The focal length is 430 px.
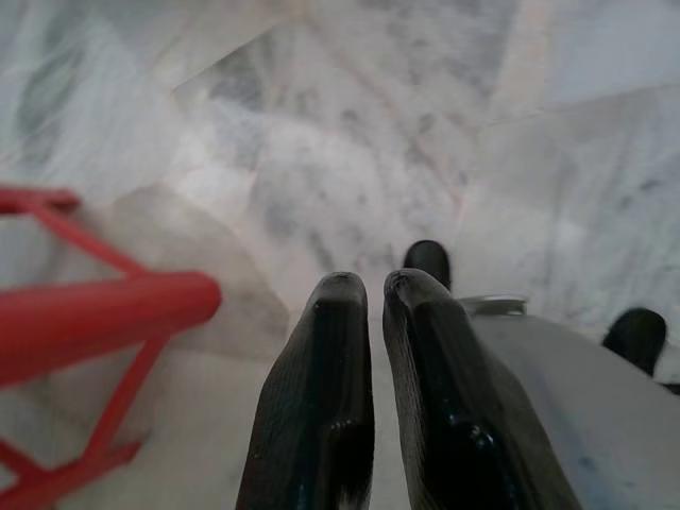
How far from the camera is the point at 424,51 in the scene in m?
0.642

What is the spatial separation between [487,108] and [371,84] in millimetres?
177

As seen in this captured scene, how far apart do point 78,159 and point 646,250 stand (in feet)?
2.946

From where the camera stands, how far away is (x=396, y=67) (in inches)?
25.48

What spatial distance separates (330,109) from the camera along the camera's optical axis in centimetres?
66.1

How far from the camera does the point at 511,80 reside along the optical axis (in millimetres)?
630

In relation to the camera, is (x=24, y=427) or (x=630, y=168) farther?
(x=24, y=427)

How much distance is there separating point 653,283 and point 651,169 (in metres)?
0.164

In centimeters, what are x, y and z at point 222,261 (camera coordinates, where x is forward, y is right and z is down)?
(68.5, -19.0, 0.8)

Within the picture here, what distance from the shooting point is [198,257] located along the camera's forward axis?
68.9 centimetres

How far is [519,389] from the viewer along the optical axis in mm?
65

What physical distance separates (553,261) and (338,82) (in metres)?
0.420

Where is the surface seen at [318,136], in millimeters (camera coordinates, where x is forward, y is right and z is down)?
(664, -37, -186)

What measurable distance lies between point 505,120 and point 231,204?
43.6 cm

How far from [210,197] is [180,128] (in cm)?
12.4

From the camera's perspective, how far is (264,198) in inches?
26.60

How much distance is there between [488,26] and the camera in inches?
24.86

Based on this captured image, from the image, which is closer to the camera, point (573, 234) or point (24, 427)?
point (573, 234)

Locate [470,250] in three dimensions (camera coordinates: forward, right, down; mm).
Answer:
(641, 190, -10)

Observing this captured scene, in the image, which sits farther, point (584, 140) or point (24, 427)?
point (24, 427)

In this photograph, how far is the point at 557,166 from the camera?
62.7cm
